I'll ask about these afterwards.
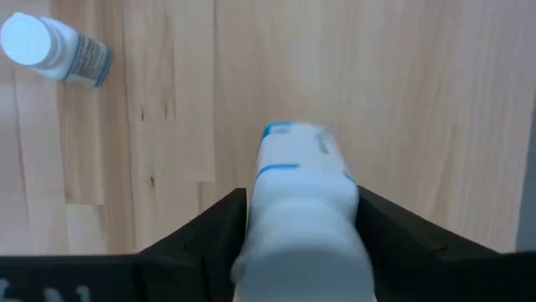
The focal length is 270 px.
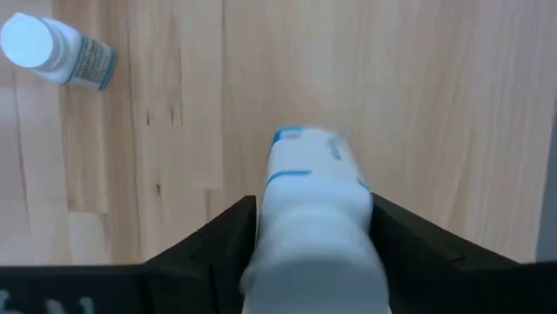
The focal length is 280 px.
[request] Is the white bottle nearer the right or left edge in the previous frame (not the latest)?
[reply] left
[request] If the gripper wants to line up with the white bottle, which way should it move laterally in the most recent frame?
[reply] left
